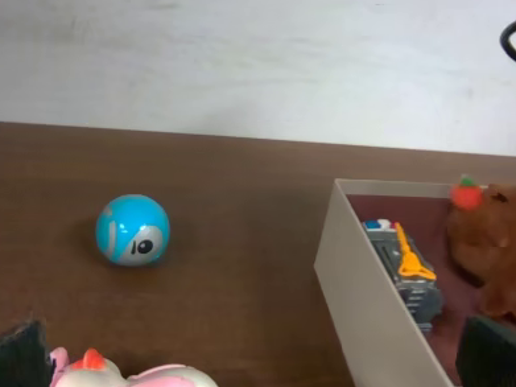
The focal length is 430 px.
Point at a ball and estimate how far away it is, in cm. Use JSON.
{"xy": [132, 231], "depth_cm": 33.0}
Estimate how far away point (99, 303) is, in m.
0.32
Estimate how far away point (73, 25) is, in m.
0.53
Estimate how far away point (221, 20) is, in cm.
54.3
